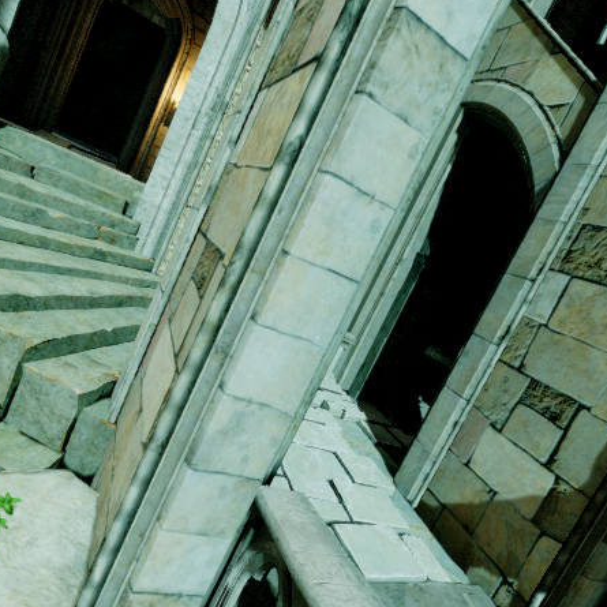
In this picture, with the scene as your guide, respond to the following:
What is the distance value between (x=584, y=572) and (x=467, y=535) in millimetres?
1333

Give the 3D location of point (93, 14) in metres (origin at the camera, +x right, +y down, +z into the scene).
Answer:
(-5.38, -7.40, 11.23)

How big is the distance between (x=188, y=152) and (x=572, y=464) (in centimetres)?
684

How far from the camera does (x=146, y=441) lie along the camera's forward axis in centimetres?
293

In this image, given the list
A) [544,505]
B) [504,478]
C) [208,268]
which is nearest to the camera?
[208,268]

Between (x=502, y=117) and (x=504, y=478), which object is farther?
(x=502, y=117)

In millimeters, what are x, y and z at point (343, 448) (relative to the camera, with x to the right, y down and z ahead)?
(605, 2216, 6697)

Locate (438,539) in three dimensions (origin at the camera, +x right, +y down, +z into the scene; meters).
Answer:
(1.76, 3.07, 5.67)

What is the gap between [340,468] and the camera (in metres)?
6.05

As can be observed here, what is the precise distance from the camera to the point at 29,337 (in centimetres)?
424

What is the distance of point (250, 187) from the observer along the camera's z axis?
2.89 metres

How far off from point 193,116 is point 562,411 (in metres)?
6.71

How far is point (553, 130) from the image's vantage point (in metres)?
6.39

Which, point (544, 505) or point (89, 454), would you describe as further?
point (544, 505)

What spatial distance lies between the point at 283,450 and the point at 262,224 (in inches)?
56.5

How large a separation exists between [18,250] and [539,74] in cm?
812

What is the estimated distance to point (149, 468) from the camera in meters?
2.51

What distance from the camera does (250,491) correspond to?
2.57 m

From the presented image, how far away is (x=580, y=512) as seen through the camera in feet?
14.3

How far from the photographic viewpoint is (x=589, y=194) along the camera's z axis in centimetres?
546

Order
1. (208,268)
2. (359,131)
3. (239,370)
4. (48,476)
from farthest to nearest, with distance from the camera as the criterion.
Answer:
(48,476)
(208,268)
(239,370)
(359,131)

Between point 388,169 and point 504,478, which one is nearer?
point 388,169

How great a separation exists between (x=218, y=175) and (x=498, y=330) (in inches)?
165
